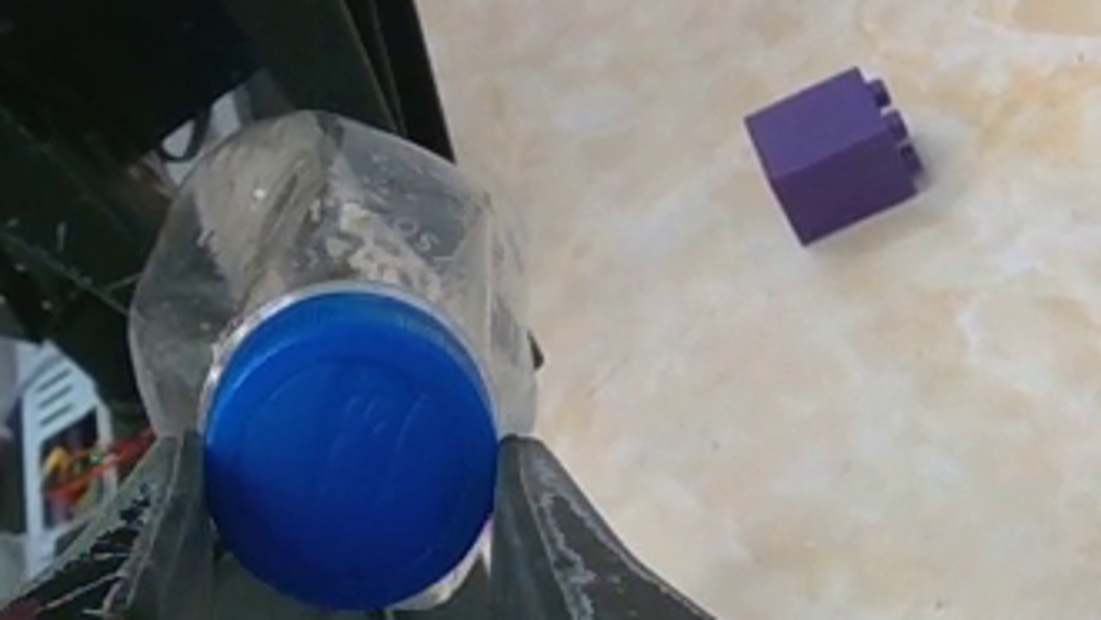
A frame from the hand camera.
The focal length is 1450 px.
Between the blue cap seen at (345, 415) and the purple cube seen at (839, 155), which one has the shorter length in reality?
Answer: The blue cap.
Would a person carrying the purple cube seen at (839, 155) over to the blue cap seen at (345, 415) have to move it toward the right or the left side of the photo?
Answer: Left.
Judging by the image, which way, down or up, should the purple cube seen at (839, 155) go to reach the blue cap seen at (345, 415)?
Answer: Down.
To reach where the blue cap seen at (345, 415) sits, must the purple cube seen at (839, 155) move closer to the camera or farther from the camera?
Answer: Closer.
